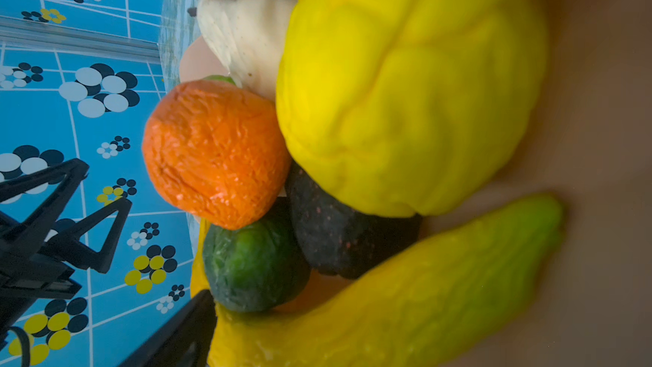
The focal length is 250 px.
Q: Do you need to move left to be aligned with the lemon at 412,69?
A: No
Q: Per the end effector's camera, does it need to go up or down to point at the lemon at 412,69?
A: Up
